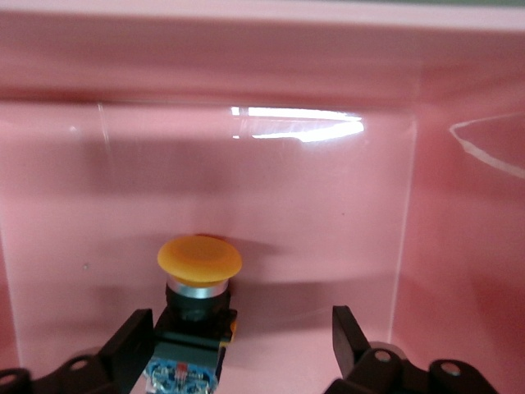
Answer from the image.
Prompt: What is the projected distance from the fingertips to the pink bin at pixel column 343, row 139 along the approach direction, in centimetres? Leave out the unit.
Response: 0.6

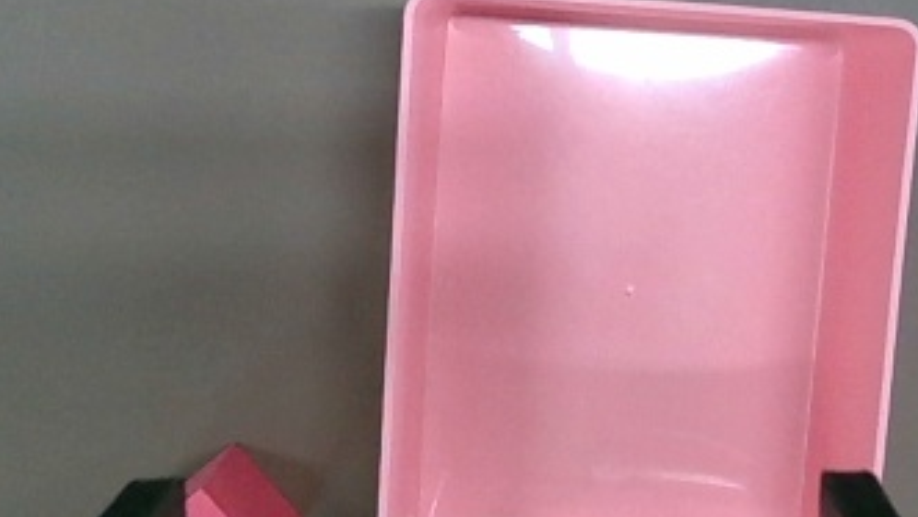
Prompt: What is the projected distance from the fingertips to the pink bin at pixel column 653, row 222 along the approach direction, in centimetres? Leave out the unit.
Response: 42.4

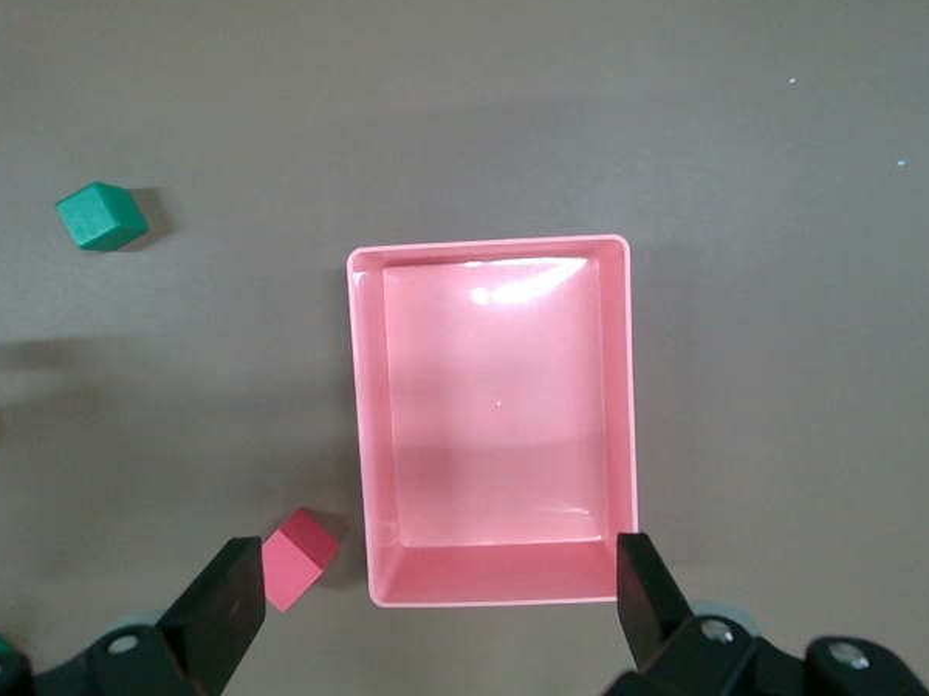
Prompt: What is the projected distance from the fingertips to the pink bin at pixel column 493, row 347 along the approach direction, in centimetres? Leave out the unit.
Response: 44.5

